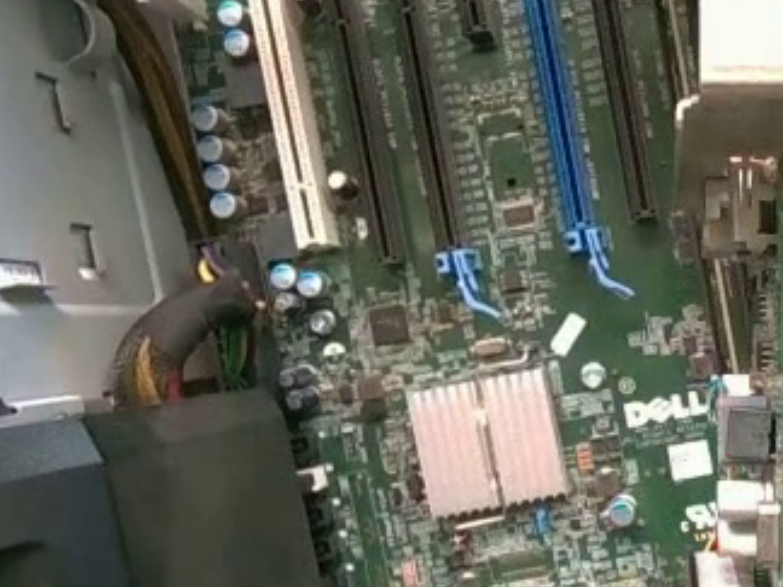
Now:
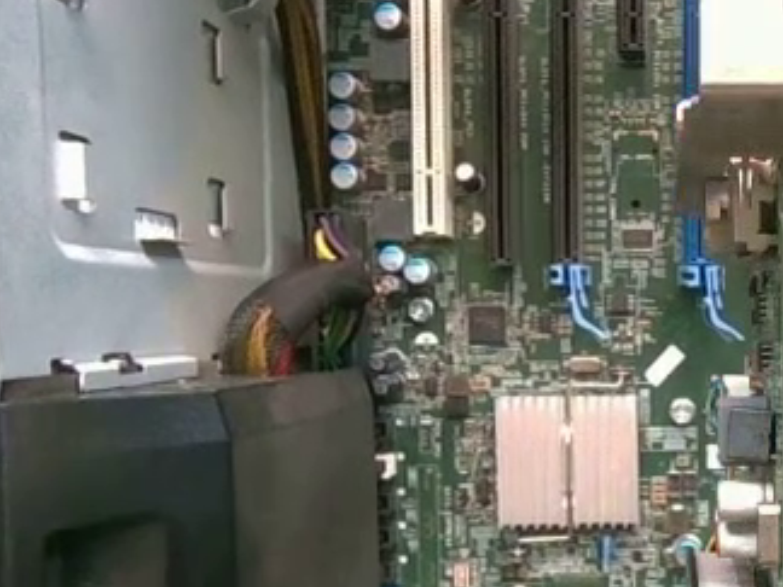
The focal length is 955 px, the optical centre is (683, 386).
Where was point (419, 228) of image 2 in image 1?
[302, 242]
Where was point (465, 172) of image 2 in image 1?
[337, 180]
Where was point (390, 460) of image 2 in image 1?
[319, 472]
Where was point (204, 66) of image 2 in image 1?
[48, 117]
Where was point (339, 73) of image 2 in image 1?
[201, 107]
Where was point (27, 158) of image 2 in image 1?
out of view
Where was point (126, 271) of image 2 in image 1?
out of view
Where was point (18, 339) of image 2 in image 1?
out of view
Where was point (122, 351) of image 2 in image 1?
out of view
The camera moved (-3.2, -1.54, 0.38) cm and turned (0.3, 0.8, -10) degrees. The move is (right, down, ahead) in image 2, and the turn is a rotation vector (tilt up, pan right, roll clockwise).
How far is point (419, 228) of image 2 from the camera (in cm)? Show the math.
Same point in image 1: (302, 242)
Lens distortion: small
Corrected for the turn = (302, 242) rotated by (-0.3, -0.8, 10) degrees = (317, 181)
Parallax in x = 317 - 419 = -102 px
Pixels from centre = 317 - 683 = -366 px
Depth = (focal length × move right - pixels from centre × move ahead) / parallax = (955 × (-3.2) - (-366) × 0.38) / (-102) = (-3056 - (-139.08)) / (-102) = -2916.92 / (-102) = 28.6 cm
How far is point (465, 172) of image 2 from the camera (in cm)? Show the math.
Same point in image 1: (337, 180)
Lens distortion: small
Corrected for the turn = (337, 180) rotated by (-0.3, -0.8, 10) degrees = (363, 126)
Parallax in x = 363 - 465 = -102 px
Pixels from centre = 363 - 683 = -320 px
Depth = (focal length × move right - pixels from centre × move ahead) / parallax = (955 × (-3.2) - (-320) × 0.38) / (-102) = (-3056 - (-121.6)) / (-102) = -2934.4 / (-102) = 28.8 cm
